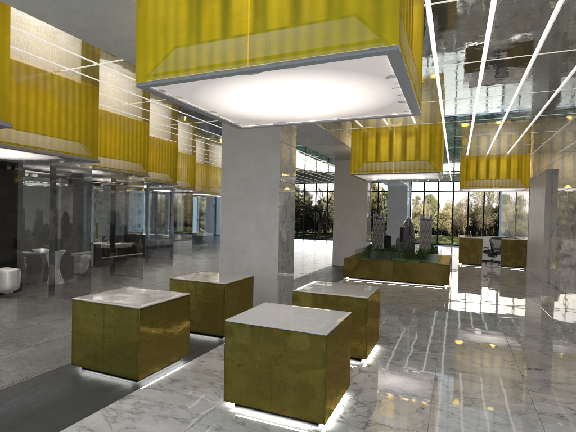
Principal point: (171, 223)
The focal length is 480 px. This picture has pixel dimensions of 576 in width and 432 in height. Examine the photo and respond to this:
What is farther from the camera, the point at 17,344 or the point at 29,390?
the point at 17,344

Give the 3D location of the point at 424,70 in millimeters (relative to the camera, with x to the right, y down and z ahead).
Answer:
(5798, -3504, 10975)

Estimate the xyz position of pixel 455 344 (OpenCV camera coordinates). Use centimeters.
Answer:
(566, 242, 959)

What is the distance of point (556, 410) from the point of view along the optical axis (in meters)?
6.35

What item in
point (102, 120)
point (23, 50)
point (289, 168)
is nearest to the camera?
point (23, 50)

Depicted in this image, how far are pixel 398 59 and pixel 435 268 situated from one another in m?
15.0

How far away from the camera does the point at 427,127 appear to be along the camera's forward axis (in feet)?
56.8

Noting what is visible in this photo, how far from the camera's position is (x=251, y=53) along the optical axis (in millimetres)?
5343

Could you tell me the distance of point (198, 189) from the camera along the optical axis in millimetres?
31839

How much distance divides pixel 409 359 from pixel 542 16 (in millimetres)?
6189

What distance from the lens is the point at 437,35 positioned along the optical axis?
8871 mm

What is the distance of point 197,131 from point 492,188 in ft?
55.7

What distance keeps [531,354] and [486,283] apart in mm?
11155

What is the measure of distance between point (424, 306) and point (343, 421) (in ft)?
30.1

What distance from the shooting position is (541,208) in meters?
20.1

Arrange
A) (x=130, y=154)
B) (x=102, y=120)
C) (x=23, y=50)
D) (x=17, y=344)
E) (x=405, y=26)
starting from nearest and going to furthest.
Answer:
(x=405, y=26) < (x=17, y=344) < (x=23, y=50) < (x=102, y=120) < (x=130, y=154)

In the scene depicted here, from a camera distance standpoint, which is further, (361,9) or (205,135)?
(205,135)

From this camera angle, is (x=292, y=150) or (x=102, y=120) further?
(x=102, y=120)

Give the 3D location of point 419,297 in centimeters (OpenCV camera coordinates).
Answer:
(779, 234, 1509)

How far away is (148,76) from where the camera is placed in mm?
6048

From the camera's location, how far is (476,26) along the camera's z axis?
844cm

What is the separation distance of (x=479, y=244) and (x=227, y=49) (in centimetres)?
2563

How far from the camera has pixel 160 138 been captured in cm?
2169
